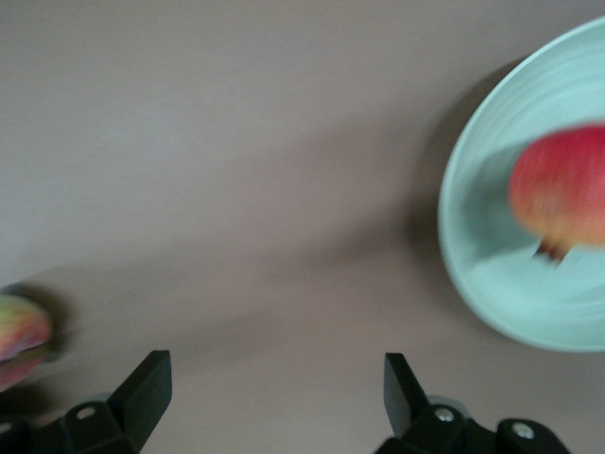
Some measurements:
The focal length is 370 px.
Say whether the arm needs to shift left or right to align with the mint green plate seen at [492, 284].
right

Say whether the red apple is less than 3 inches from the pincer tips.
no

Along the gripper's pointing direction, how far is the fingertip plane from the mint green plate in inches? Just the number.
4.3

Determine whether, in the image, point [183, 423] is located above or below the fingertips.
below

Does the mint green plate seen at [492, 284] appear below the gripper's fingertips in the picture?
no

